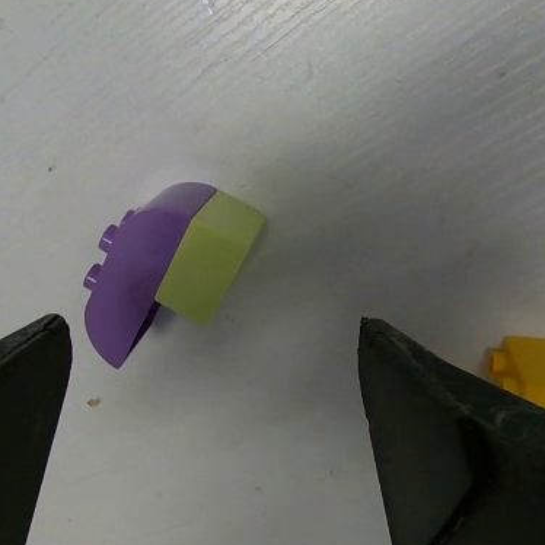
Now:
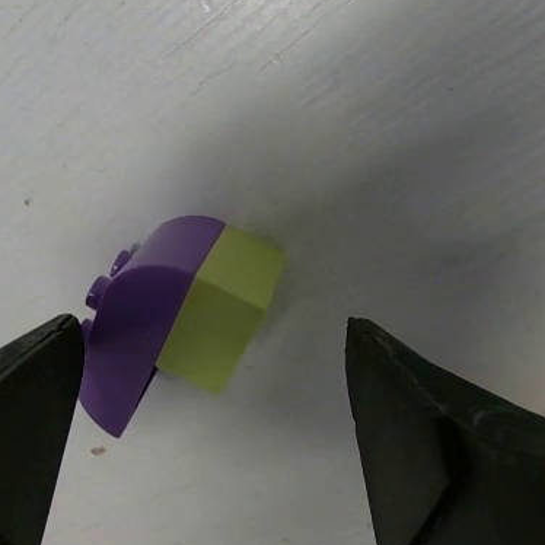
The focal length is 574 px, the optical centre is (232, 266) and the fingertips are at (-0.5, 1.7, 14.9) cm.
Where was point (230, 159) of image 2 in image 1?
[223, 135]
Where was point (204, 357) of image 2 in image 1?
[195, 293]
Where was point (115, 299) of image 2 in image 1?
[122, 246]
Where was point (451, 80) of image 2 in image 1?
[399, 75]
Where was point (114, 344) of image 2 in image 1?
[119, 284]
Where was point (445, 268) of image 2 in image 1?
[395, 229]
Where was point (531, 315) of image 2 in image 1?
[463, 271]
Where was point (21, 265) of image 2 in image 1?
[40, 226]
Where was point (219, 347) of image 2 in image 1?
[207, 284]
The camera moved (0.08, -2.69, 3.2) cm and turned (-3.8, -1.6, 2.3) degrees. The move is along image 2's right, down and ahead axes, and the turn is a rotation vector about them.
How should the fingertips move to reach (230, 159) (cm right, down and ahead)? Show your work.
Match in image 1: (223, 135)
Lens distortion: small
Corrected for the turn = (223, 135) rotated by (3.8, 1.6, -2.3) degrees = (233, 94)
Disparity in y = 94 − 159 = -65 px
Pixels from centre = 94 − 266 = -172 px
Depth = (focal length × move down − pixels from centre × move ahead) / disparity = (574 × (-2.69) − (-172) × 3.2) / (-65) = (-1544.06 − (-550.4)) / (-65) = -993.66 / (-65) = 15.3 cm
Right of the camera = (x − centre x) × depth / focal length = (230 − 232) × 15.3 / 574 = -0.1 cm
Down from the camera = (y − centre y) × depth / focal length = (159 − 266) × 15.3 / 574 = -2.9 cm
Offset = (right, down, depth) − fingertips = (-0.1, -2.9, 15.3) − (-0.5, 1.7, 14.9) = (0.4, -4.6, 0.4) cm
Between the fingers? no
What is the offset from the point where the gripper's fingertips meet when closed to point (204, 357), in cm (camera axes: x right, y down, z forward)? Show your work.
Match in image 1: (195, 293)
Lens distortion: small
Corrected for the turn = (195, 293) rotated by (3.8, 1.6, -2.3) degrees = (211, 256)
Disparity in y = 256 − 357 = -101 px
Pixels from centre = 256 − 266 = -10 px
Depth = (focal length × move down − pixels from centre × move ahead) / disparity = (574 × (-2.69) − (-10) × 3.2) / (-101) = (-1544.06 − (-32)) / (-101) = -1512.06 / (-101) = 15.0 cm
Right of the camera = (x − centre x) × depth / focal length = (204 − 232) × 15.0 / 574 = -0.7 cm
Down from the camera = (y − centre y) × depth / focal length = (357 − 266) × 15.0 / 574 = 2.4 cm
Offset = (right, down, depth) − fingertips = (-0.7, 2.4, 15.0) − (-0.5, 1.7, 14.9) = (-0.2, 0.7, 0.1) cm
Between the fingers? yes
